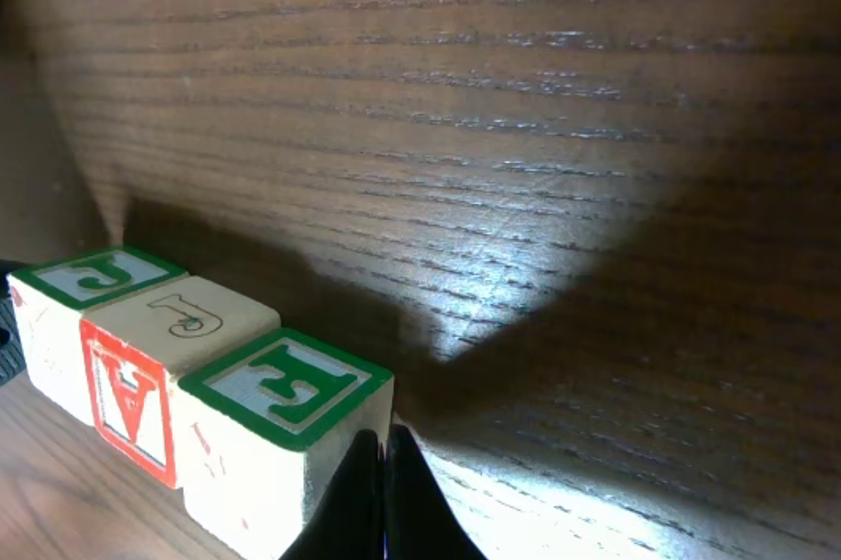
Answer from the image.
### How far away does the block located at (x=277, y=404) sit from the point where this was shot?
Around 0.088 m

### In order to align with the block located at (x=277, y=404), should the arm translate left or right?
Left

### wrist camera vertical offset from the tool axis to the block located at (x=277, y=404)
0.015 m up

